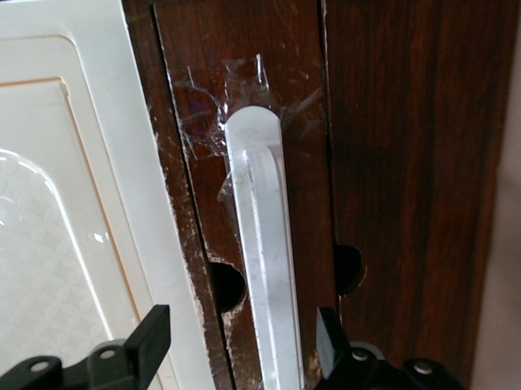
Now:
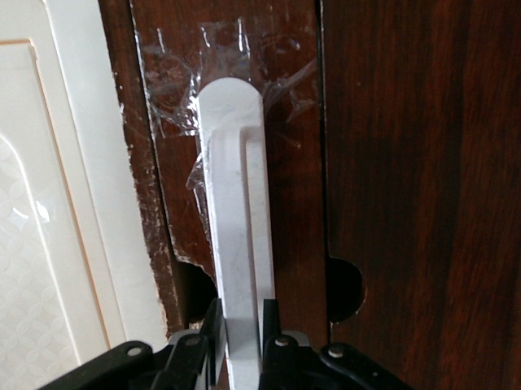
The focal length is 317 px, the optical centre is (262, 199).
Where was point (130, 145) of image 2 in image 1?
[165, 168]
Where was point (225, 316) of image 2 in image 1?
[265, 304]
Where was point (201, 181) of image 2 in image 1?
[230, 194]
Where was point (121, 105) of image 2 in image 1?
[156, 133]
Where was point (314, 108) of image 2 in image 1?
[321, 126]
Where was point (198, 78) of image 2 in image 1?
[225, 107]
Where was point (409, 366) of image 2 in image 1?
[398, 322]
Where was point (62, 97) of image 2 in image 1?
[94, 128]
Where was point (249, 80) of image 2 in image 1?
[269, 107]
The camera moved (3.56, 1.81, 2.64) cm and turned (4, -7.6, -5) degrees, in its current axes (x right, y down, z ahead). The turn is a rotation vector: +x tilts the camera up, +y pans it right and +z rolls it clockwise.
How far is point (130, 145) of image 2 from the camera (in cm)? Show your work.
In image 1: (165, 168)
Lens distortion: small
Without the rotation = (165, 168) rotated by (-4, 7.6, 5) degrees = (212, 185)
Parallax in x = 212 - 130 = 82 px
Pixels from centre = 212 - 262 = -50 px
Depth = (focal length · move right - pixels from centre · move ahead) / parallax = (317 · 3.56 - (-50) · 2.64) / 82 = (1128.52 - (-132)) / 82 = 1260.52 / 82 = 15.4 cm
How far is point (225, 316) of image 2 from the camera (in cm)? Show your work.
In image 1: (265, 304)
Lens distortion: small
Without the rotation = (265, 304) rotated by (-4, 7.6, 5) degrees = (297, 332)
Parallax in x = 297 - 225 = 72 px
Pixels from centre = 297 - 262 = 35 px
Depth = (focal length · move right - pixels from centre · move ahead) / parallax = (317 · 3.56 - 35 · 2.64) / 72 = (1128.52 - 92.4) / 72 = 1036.12 / 72 = 14.4 cm
